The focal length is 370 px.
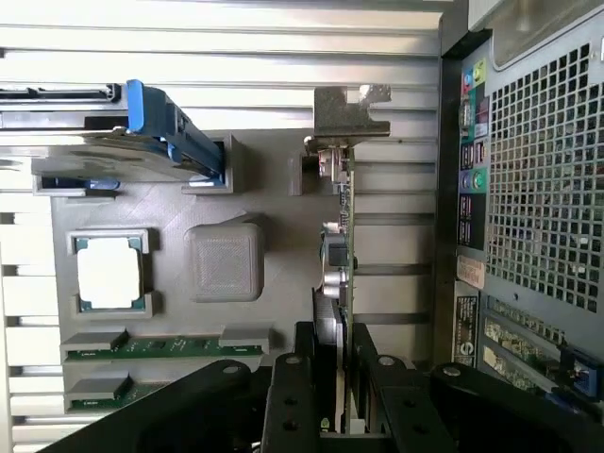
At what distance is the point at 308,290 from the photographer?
282 millimetres

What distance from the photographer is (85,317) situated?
26.4 centimetres

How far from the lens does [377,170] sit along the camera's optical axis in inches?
11.18

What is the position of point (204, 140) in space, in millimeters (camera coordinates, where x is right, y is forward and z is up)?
(-50, 192, 47)

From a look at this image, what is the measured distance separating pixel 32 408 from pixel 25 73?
0.849ft

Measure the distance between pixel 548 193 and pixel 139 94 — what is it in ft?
0.590

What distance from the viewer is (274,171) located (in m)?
0.275

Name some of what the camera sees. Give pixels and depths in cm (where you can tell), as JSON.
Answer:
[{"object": "hard drive", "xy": [105, 160]}, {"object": "grey holder", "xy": [170, 203], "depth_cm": 27.3}, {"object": "gpu", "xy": [340, 264], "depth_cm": 14.7}, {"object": "processor chip", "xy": [109, 275], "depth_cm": 25.9}]

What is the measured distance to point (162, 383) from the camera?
0.921ft

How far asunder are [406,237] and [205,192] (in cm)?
15.4

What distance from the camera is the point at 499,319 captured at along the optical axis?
25.0 centimetres

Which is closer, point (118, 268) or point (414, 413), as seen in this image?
point (414, 413)

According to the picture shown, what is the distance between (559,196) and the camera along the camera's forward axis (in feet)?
0.550

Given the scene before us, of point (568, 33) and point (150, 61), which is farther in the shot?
point (150, 61)

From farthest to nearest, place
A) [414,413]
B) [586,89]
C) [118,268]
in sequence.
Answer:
1. [118,268]
2. [586,89]
3. [414,413]

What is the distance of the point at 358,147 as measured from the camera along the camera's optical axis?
28.3cm

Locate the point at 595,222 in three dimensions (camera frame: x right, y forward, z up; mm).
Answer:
(117, 147, 3)

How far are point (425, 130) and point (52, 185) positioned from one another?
10.36 inches
